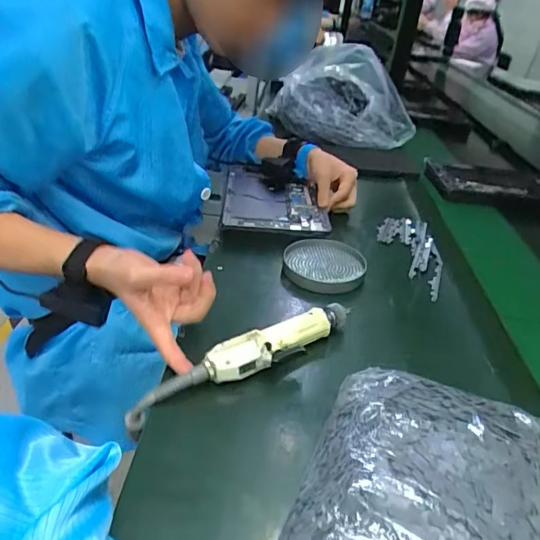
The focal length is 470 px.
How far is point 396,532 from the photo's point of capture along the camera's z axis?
1.036 feet

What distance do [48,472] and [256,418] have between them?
0.193 meters

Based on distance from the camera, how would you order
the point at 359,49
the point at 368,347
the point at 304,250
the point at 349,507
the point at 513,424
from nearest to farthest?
the point at 349,507
the point at 513,424
the point at 368,347
the point at 304,250
the point at 359,49

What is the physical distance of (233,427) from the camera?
1.365ft

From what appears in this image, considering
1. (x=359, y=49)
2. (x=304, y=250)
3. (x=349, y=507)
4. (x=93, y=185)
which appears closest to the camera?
(x=349, y=507)

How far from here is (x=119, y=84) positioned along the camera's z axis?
1.825ft

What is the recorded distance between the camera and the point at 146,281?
1.519 ft

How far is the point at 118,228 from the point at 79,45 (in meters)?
0.249

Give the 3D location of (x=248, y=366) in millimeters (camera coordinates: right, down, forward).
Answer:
(-21, 95, 459)

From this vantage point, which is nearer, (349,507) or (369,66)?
(349,507)

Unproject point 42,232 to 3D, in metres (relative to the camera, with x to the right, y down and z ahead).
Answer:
(-0.255, -0.042, 0.522)

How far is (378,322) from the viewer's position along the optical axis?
56.4 cm

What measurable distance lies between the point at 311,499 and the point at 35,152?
18.02 inches

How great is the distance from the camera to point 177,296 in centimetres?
51.0

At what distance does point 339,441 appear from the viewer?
15.38 inches

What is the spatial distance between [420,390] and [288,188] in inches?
18.93

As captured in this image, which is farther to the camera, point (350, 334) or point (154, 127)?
point (154, 127)

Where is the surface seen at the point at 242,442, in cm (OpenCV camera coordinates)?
(-2.4, 14.9, 40.2)

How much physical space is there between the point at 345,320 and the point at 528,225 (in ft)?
2.091

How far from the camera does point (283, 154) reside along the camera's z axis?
0.869 m

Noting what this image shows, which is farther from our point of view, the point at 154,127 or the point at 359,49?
the point at 359,49

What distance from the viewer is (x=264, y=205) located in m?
0.792

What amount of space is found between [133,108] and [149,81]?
0.043 m
